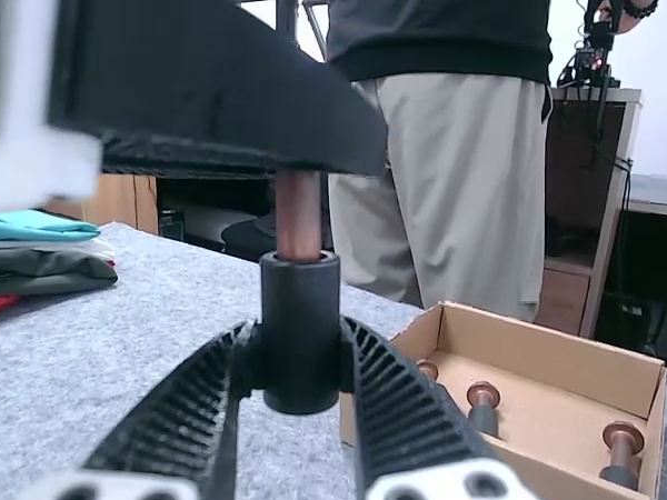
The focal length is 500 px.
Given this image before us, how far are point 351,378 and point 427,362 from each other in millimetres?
253

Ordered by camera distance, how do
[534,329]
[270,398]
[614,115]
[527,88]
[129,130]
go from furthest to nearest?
[614,115] > [527,88] > [534,329] > [270,398] > [129,130]

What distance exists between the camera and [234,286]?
498mm

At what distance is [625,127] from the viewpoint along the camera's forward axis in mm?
1010

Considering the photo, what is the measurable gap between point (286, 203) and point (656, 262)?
1.354 meters

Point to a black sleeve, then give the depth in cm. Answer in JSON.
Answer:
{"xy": [301, 328], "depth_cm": 12.1}

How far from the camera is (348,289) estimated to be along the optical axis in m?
0.504

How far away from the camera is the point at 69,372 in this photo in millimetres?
346

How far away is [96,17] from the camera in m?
0.058

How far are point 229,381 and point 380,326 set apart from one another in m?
0.340

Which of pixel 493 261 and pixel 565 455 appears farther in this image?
pixel 493 261

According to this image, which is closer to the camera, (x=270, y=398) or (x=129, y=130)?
(x=129, y=130)

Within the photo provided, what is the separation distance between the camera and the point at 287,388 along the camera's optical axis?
0.124m

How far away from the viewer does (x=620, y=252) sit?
123.1 centimetres

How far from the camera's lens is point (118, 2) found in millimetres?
59

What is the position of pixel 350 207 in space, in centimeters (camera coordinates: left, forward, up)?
(-2.5, 72.9, 6.2)

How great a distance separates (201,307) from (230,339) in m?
0.346

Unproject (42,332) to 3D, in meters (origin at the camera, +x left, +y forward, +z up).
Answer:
(0.229, 0.396, -0.065)
